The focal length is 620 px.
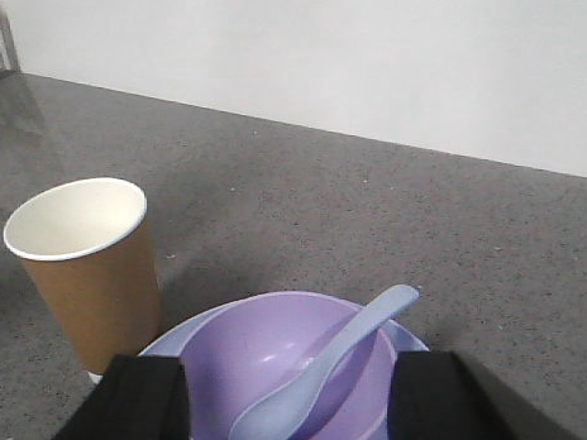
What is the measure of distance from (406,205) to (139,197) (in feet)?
0.929

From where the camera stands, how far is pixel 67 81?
38.33 inches

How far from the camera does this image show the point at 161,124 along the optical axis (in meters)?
0.810

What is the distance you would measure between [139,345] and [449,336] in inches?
8.74

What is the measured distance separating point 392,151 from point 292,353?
332 millimetres

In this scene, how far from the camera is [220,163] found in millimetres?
706

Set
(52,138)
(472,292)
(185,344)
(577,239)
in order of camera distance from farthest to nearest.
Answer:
(52,138) → (577,239) → (472,292) → (185,344)

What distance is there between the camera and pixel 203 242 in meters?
0.583

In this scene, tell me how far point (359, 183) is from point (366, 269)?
0.139 meters

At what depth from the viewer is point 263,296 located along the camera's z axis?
1.368 ft

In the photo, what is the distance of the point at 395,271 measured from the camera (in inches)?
20.51

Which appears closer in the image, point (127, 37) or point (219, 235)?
point (219, 235)

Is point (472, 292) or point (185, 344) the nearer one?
point (185, 344)

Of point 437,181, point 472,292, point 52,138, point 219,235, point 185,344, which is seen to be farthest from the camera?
point 52,138

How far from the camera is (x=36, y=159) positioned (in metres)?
0.760

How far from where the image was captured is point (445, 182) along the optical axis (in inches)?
24.67

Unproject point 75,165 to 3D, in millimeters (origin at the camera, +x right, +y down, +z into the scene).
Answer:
(-258, -65, 741)

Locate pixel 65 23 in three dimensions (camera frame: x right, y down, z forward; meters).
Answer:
(-0.330, -0.285, 0.913)

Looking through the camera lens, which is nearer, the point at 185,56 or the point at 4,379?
the point at 4,379

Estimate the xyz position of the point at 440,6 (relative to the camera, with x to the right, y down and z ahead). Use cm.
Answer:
(14.0, -20.3, 60.4)

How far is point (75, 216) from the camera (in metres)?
0.436

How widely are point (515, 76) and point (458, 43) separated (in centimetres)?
6.3
